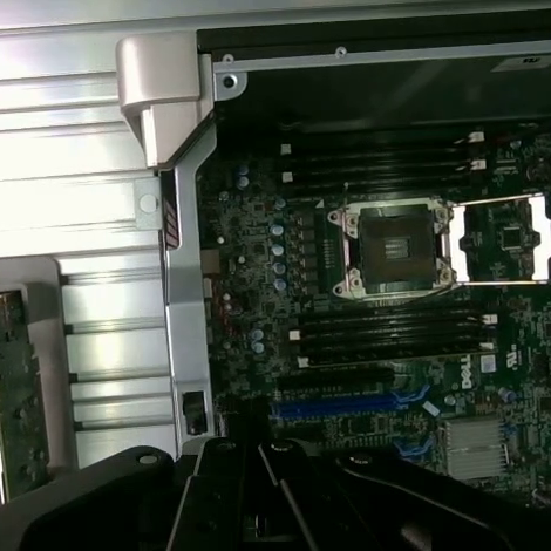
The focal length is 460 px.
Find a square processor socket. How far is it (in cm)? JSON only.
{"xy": [396, 243], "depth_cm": 35.3}
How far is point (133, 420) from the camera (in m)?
0.373
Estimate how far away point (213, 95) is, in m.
0.204
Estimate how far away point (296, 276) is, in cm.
35.3
